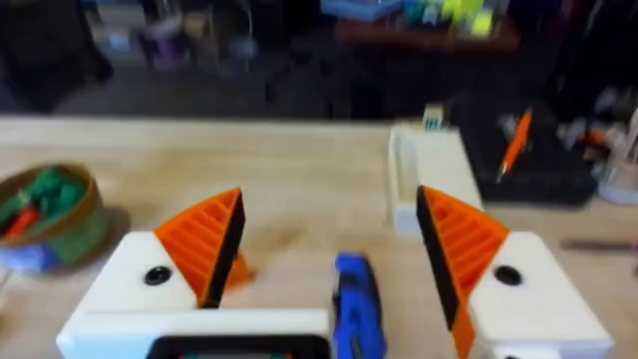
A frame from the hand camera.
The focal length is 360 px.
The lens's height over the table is 16.2 in.
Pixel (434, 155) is 2.0 in above the table.
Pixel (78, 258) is 1.0 in above the table.
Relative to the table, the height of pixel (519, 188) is 1.5 in.
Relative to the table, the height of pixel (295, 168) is 0.0 in.
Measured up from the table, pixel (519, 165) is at 2.3 in.
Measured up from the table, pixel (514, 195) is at 1.1 in.
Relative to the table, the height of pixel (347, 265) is 1.4 in.
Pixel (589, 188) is 1.4 in above the table.
